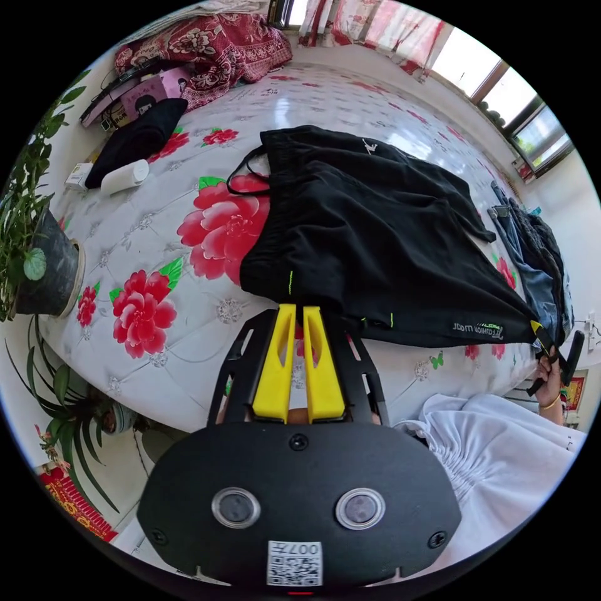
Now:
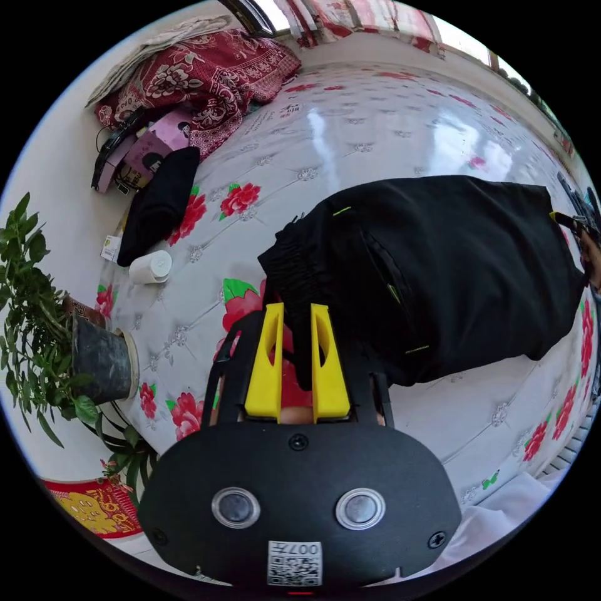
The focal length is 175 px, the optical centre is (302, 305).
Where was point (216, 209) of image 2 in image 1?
[199, 140]
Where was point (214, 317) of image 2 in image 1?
[186, 200]
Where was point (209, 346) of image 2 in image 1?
[175, 221]
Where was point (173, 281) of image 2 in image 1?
[146, 185]
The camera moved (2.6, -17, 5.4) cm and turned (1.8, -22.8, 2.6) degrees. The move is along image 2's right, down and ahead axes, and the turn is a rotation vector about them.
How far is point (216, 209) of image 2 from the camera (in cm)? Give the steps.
Match in image 1: (199, 140)
Lens distortion: too large to triangulate
Depth ≈ 27.0 cm
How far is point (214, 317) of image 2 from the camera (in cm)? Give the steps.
Match in image 1: (186, 200)
Lens distortion: too large to triangulate
Depth ≈ 22.3 cm
